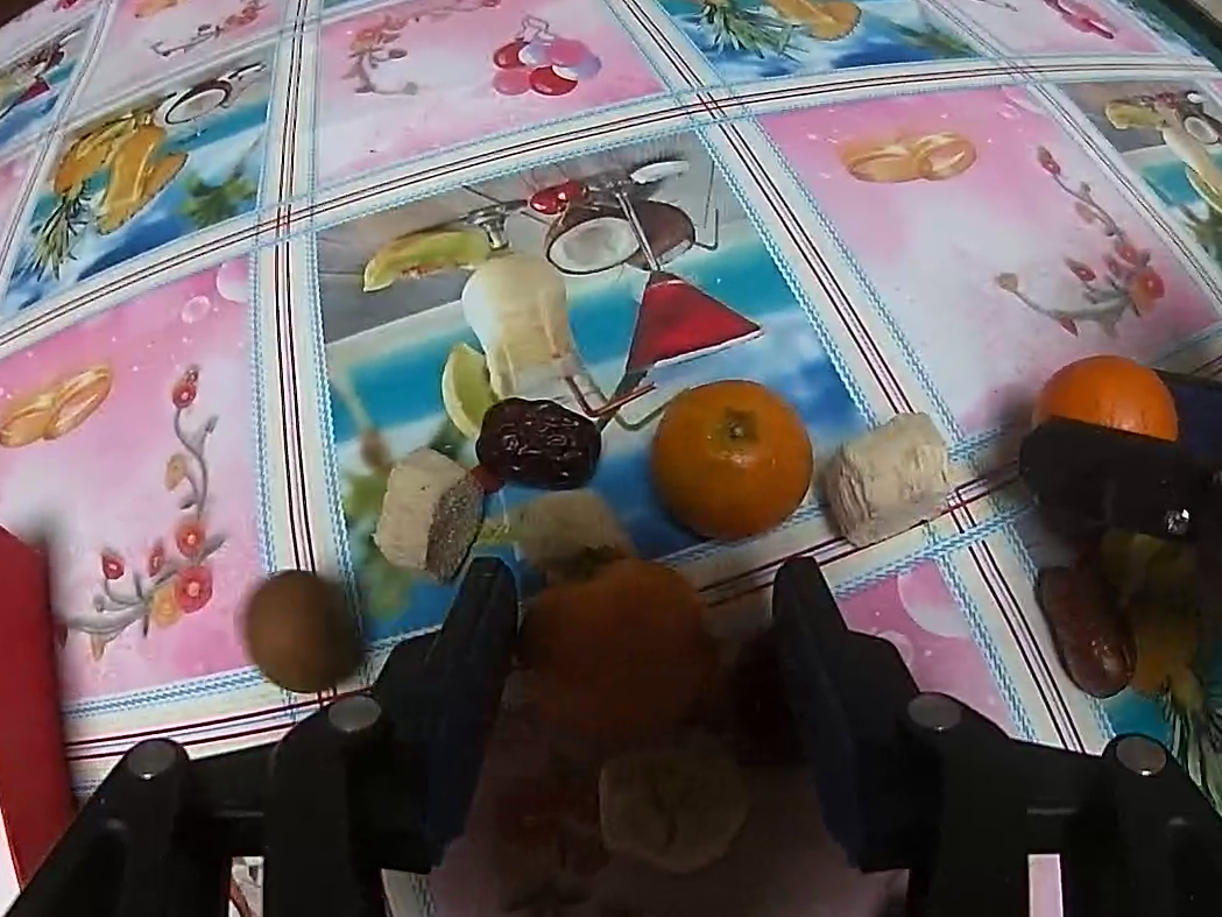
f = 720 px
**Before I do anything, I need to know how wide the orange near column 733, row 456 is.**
around 0.031 metres

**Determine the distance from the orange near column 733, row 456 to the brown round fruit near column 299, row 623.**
around 0.090 metres

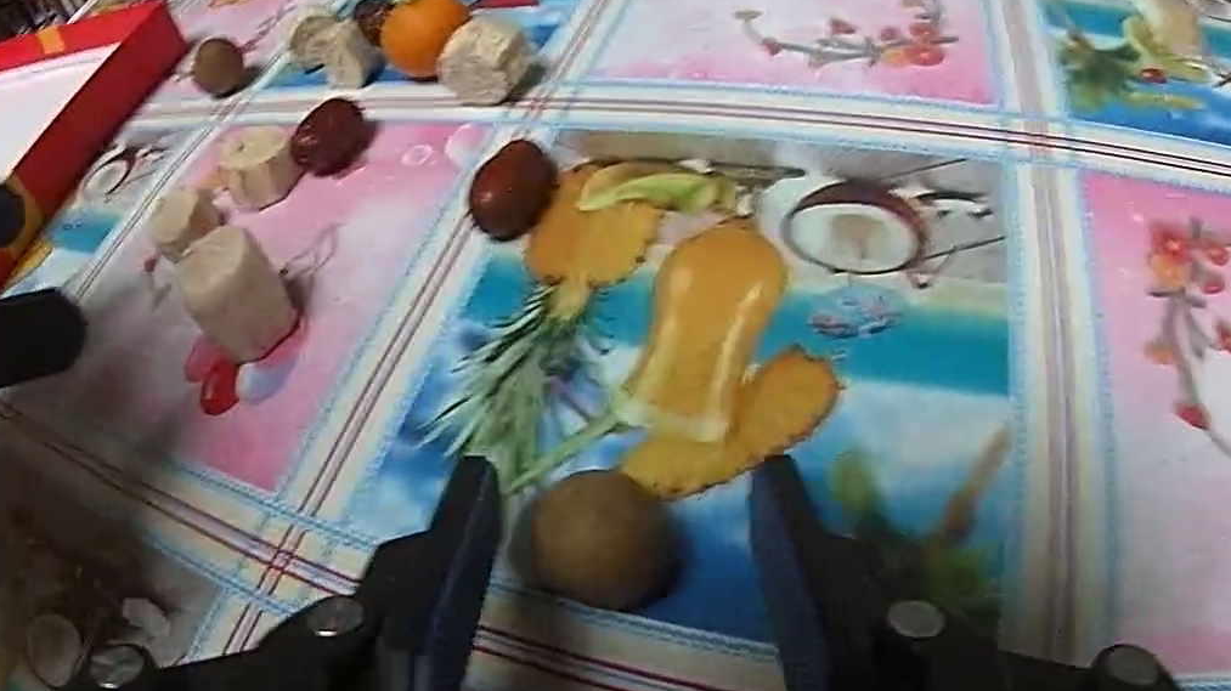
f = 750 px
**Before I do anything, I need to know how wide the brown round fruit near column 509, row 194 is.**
around 0.026 metres

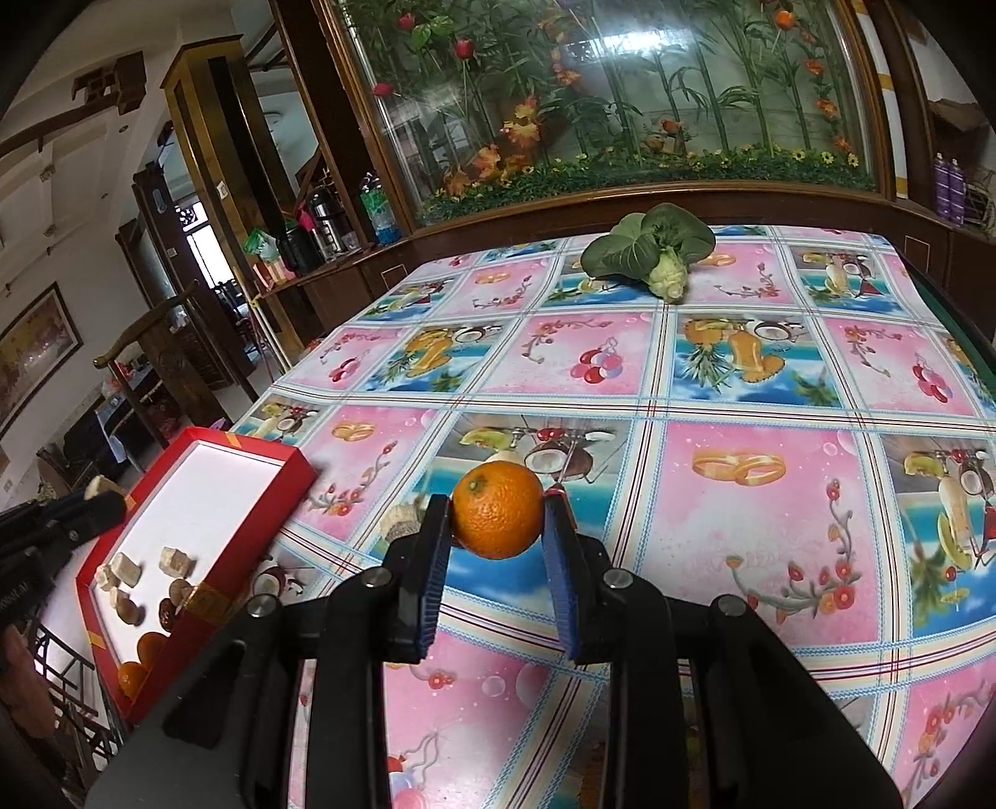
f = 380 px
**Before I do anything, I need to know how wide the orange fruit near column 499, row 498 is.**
around 0.027 metres

